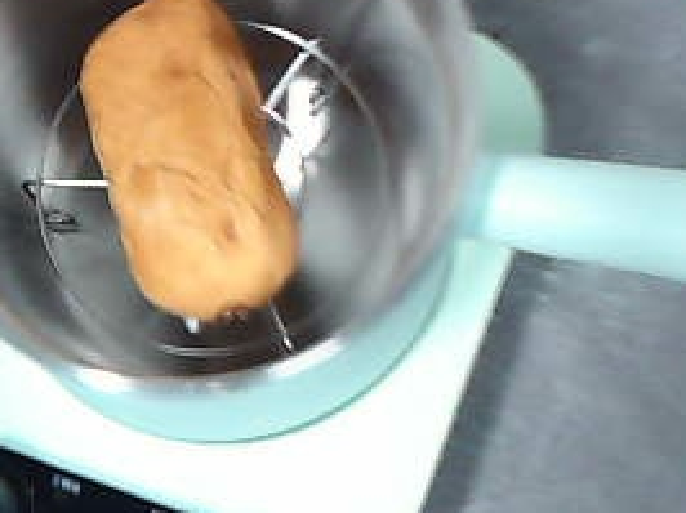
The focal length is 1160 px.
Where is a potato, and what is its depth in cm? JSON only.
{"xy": [168, 86], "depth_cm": 30.7}
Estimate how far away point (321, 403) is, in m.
0.353
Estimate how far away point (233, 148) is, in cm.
30.5
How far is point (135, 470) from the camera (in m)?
0.375
